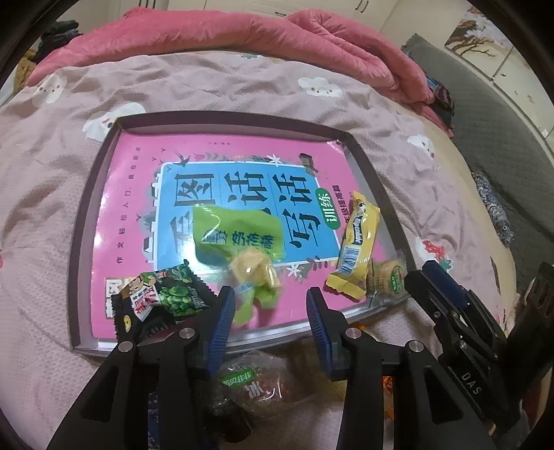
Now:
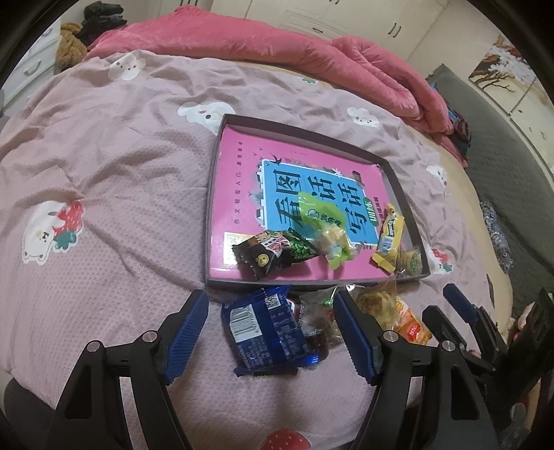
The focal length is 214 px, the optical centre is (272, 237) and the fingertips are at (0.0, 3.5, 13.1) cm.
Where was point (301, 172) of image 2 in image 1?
[216, 170]
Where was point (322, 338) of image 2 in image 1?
[237, 418]
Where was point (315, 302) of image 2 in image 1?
[218, 381]
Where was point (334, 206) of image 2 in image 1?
[262, 213]
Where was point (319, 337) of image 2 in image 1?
[231, 418]
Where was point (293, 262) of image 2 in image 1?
[176, 320]
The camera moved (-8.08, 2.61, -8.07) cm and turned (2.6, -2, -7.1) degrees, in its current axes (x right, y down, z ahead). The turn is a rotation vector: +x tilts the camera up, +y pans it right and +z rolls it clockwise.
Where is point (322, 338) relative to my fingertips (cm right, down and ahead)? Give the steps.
In image 1: (237, 418)
Lens distortion: too large to triangulate
Depth by eye ≈ 17.9 cm
Right of the camera ≈ 4.7 cm
Down from the camera ≈ 9.4 cm
From the fingertips = (right, down, depth) - fingertips = (4.7, 9.4, 17.9) - (0.0, 3.5, 13.1) = (4.7, 5.9, 4.8) cm
Would the fingertips close on that exact spot? no
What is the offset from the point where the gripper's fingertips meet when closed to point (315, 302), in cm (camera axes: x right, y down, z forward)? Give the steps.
In image 1: (218, 381)
Lens distortion: too large to triangulate
Depth by eye ≈ 18.1 cm
Right of the camera ≈ 3.8 cm
Down from the camera ≈ 5.7 cm
From the fingertips = (right, down, depth) - fingertips = (3.8, 5.7, 18.1) - (0.0, 3.5, 13.1) = (3.8, 2.2, 5.0) cm
Would the fingertips close on that exact spot? no
